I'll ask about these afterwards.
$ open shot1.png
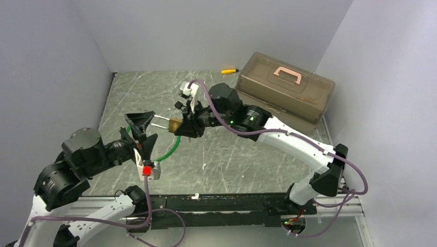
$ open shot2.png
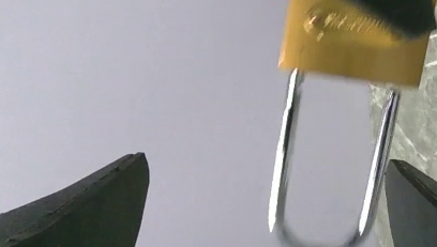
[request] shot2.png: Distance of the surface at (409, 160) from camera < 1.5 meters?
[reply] yes
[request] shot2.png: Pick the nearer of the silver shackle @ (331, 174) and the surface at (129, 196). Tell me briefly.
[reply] The surface at (129, 196), by the look of it.
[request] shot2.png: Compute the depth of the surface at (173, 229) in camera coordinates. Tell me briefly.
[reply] Depth: 0.763 meters.
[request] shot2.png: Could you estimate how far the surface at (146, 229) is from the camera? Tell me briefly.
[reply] The depth is 0.754 meters.
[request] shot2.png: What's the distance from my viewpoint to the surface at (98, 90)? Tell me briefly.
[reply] Around 0.738 meters.
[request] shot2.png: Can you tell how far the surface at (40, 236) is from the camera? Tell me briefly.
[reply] Around 0.090 meters.
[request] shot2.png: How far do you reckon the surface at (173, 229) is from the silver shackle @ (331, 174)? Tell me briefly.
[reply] Estimated: 0.289 meters.
